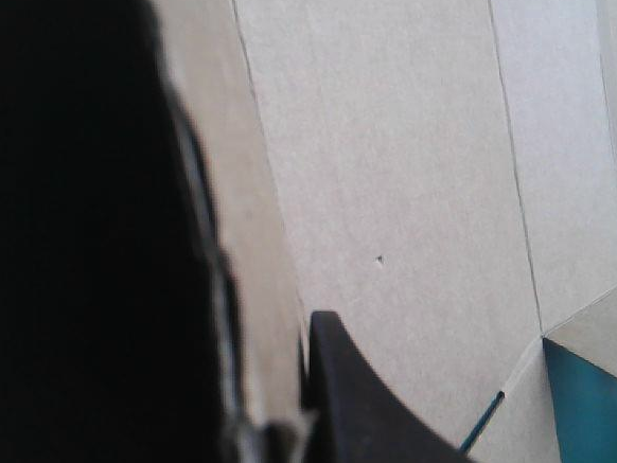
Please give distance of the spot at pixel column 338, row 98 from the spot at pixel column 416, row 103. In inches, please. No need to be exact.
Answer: Around 2 inches.
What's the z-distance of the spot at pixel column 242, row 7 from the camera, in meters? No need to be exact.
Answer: Around 0.14 meters.
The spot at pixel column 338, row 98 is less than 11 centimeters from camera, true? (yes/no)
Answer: No.
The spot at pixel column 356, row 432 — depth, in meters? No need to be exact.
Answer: Around 0.07 meters.
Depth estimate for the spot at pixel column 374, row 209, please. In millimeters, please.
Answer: Around 180 millimeters.
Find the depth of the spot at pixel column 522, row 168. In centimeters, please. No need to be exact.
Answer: Around 28 centimeters.
